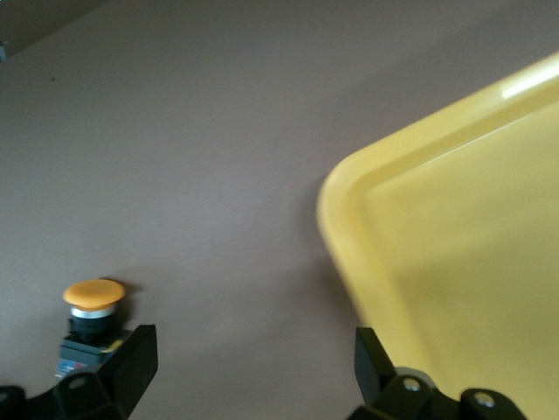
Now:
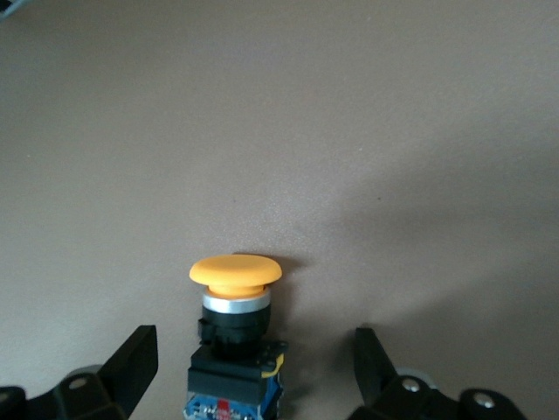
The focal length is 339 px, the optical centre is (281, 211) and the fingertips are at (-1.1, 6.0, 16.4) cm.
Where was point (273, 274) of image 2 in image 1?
[118, 295]
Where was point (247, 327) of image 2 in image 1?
[97, 325]
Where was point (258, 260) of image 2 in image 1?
[111, 286]
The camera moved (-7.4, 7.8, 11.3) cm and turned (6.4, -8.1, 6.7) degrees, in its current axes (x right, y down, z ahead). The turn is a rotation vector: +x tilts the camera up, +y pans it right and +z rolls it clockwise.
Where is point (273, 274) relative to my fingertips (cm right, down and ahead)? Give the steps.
Match in image 1: (118, 295)
Lens distortion: small
Without the rotation = (118, 295) rotated by (-6.4, 8.1, -6.7) degrees = (181, 346)
Parallax in x = 181 - 273 = -92 px
Pixels from centre = 181 - 281 = -100 px
Depth = (focal length · move right - pixels from centre · move ahead) / parallax = (339 · (-7.4) - (-100) · 11.3) / (-92) = (-2508.6 - (-1130)) / (-92) = -1378.6 / (-92) = 15.0 cm
Right of the camera = (x - centre x) · depth / focal length = (273 - 281) · 15.0 / 339 = -0.4 cm
Down from the camera = (y - centre y) · depth / focal length = (274 - 211) · 15.0 / 339 = 2.8 cm
From the fingertips = (right, down, depth) - fingertips = (-0.4, 2.8, 15.0) - (-1.1, 6.0, 16.4) = (0.7, -3.2, -1.4) cm
Is that point where the fingertips would close? no
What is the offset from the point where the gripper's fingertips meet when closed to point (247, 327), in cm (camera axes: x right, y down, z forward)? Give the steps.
Match in image 1: (97, 325)
Lens distortion: small
Without the rotation = (97, 325) rotated by (-6.4, 8.1, -6.7) degrees = (164, 378)
Parallax in x = 164 - 247 = -83 px
Pixels from centre = 164 - 281 = -117 px
Depth = (focal length · move right - pixels from centre · move ahead) / parallax = (339 · (-7.4) - (-117) · 11.3) / (-83) = (-2508.6 - (-1322.1)) / (-83) = -1186.5 / (-83) = 14.3 cm
Right of the camera = (x - centre x) · depth / focal length = (247 - 281) · 14.3 / 339 = -1.4 cm
Down from the camera = (y - centre y) · depth / focal length = (327 - 211) · 14.3 / 339 = 4.9 cm
From the fingertips = (right, down, depth) - fingertips = (-1.4, 4.9, 14.3) - (-1.1, 6.0, 16.4) = (-0.3, -1.1, -2.1) cm
Is that point where the fingertips would close? maybe
